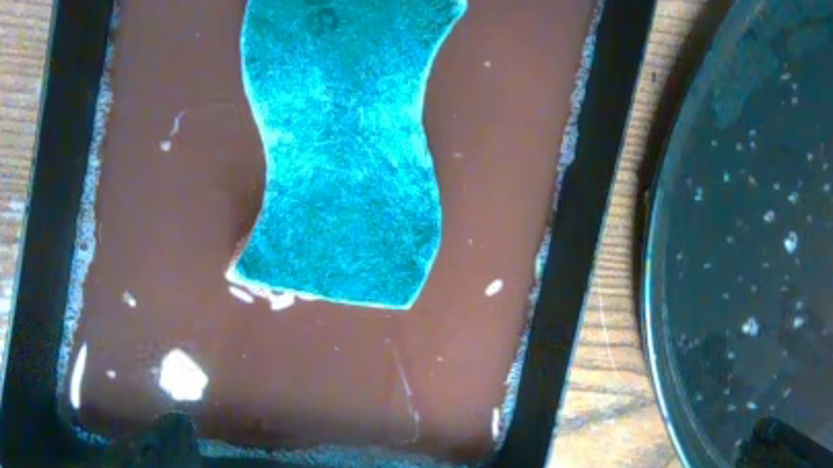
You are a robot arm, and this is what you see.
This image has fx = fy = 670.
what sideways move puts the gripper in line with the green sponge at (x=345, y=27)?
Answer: 1.6 inches to the left
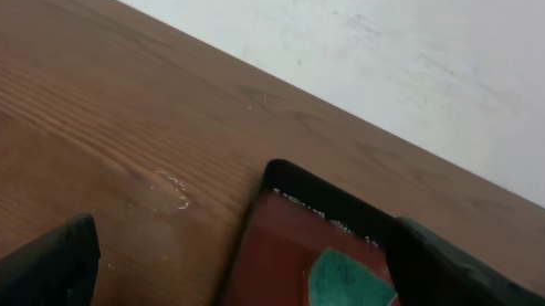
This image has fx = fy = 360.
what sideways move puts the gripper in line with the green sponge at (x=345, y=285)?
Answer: 3.0 inches to the right
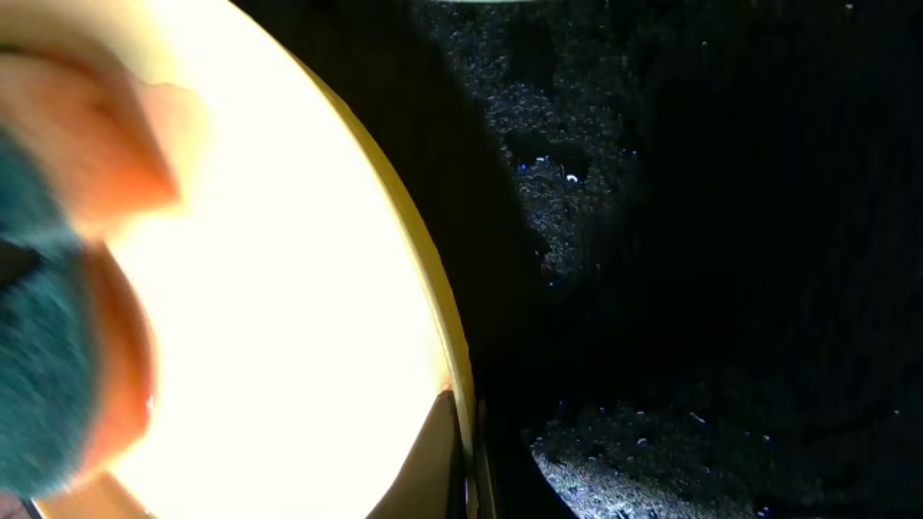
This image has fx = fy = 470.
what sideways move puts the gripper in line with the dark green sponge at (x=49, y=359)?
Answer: 4.4 inches to the left
